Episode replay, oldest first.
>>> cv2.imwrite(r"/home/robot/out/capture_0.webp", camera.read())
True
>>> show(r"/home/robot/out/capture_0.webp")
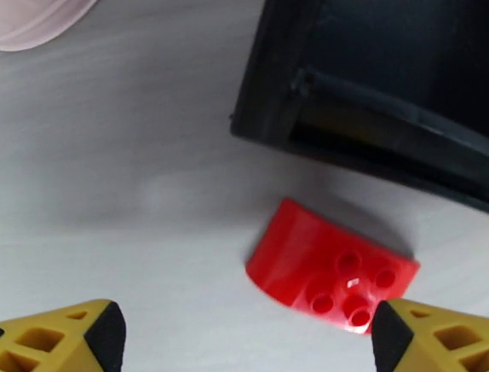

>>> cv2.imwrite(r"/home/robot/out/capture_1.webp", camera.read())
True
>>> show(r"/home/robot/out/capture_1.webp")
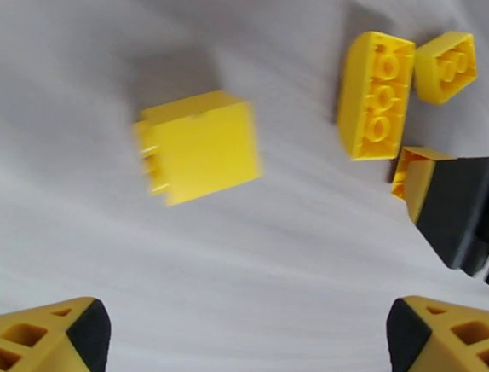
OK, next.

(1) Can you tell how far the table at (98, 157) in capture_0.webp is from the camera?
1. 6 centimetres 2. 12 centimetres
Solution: 2
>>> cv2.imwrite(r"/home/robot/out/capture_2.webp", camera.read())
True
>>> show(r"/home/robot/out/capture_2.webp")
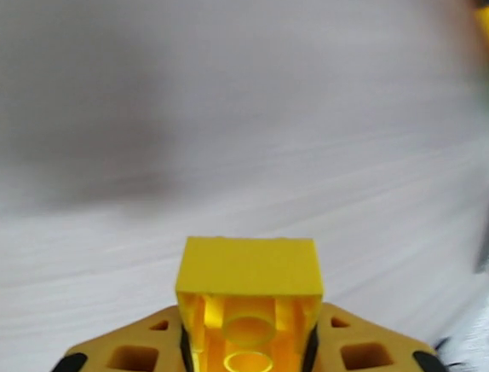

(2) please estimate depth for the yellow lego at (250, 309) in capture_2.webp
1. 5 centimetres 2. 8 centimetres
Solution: 2
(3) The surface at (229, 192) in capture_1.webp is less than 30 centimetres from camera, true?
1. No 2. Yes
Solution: 2
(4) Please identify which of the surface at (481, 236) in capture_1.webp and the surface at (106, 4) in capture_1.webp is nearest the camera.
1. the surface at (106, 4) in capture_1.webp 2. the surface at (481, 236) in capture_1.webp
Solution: 1
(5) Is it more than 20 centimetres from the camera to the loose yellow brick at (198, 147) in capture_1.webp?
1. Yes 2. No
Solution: 2
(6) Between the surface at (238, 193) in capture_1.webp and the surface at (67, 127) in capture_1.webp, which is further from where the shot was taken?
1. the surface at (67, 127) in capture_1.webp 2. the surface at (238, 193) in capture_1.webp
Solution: 2
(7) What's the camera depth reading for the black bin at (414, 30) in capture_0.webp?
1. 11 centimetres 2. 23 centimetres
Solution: 1
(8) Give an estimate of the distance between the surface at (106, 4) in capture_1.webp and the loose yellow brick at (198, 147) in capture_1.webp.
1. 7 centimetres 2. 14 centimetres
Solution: 1
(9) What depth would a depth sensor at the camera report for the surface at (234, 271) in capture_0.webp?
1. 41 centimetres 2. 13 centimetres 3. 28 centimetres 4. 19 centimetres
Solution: 2
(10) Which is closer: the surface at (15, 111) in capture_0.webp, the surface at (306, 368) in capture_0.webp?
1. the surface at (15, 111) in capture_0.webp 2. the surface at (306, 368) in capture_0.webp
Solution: 1
